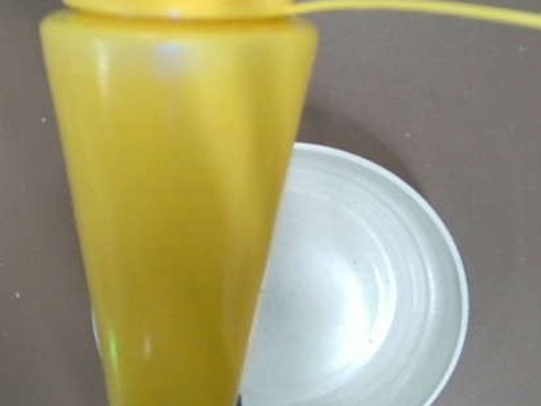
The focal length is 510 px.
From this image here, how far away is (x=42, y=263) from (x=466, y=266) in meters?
0.239

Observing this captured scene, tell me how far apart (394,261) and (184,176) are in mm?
216

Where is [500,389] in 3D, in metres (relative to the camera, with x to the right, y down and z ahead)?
(0.135, 0.111, 0.310)

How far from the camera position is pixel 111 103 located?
0.248 feet

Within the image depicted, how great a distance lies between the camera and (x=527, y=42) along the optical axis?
258 mm

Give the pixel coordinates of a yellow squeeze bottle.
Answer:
(171, 222)

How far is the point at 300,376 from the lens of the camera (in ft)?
0.985

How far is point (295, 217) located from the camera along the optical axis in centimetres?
27.3

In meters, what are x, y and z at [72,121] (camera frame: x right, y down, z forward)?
(-0.031, -0.013, 0.079)

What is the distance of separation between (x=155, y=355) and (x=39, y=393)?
278 millimetres

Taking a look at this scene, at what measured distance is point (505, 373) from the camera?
308 mm

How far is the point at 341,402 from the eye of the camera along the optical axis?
300 millimetres

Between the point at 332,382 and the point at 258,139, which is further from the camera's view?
the point at 332,382

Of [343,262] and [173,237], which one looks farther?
[343,262]

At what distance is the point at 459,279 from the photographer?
25.9 centimetres

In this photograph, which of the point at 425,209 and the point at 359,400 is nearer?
the point at 425,209

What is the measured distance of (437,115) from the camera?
26.6 cm
